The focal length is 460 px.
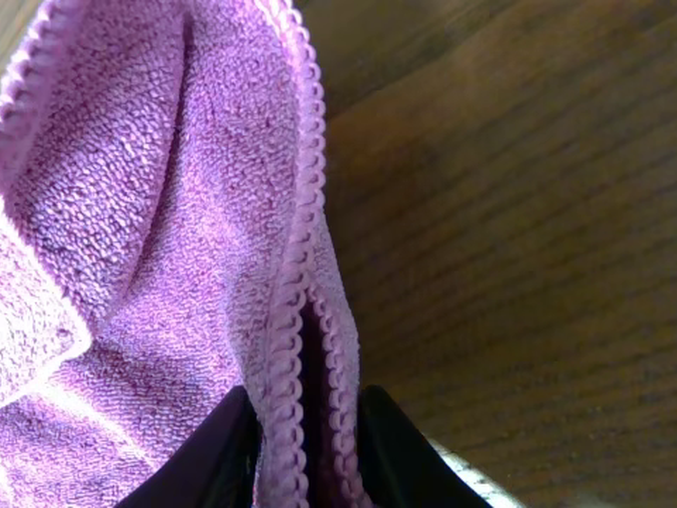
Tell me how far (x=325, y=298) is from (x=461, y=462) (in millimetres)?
48

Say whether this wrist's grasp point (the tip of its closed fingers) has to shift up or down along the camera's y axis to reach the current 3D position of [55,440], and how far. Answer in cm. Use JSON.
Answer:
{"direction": "down", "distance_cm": 3.0}

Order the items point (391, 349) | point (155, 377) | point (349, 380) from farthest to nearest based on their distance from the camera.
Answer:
point (155, 377)
point (391, 349)
point (349, 380)

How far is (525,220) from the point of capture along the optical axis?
0.089 m

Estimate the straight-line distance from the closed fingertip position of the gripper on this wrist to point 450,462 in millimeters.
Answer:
33

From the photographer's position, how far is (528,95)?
8.7 centimetres

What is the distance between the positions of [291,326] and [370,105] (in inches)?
2.07

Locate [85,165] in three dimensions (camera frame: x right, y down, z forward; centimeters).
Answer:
(-6.2, -2.2, 10.8)

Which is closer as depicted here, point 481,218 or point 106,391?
point 481,218

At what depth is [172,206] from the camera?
4.59 inches

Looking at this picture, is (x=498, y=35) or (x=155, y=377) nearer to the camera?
(x=498, y=35)

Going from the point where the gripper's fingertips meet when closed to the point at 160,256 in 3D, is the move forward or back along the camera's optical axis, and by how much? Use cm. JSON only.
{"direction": "forward", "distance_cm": 2.5}

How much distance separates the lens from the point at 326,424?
0.247 ft

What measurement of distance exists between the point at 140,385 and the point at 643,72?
13.8cm

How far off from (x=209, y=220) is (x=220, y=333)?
29 mm

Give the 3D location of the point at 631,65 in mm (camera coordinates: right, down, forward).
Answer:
(49, -32, 80)

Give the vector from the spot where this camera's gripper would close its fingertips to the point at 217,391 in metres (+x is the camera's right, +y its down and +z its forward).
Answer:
(-0.024, 0.002, 0.023)

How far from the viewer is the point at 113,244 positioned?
113 millimetres

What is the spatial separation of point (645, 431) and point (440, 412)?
0.036 m

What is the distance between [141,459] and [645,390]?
0.128 metres

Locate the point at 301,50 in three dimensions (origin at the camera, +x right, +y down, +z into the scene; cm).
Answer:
(-0.8, -4.1, 9.0)

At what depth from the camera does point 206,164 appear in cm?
11.1

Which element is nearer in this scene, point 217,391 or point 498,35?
point 498,35

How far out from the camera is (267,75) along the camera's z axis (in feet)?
0.344

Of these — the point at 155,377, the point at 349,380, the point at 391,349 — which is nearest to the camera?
the point at 349,380

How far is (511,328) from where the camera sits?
92 millimetres

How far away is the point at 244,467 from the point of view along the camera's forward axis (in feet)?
0.240
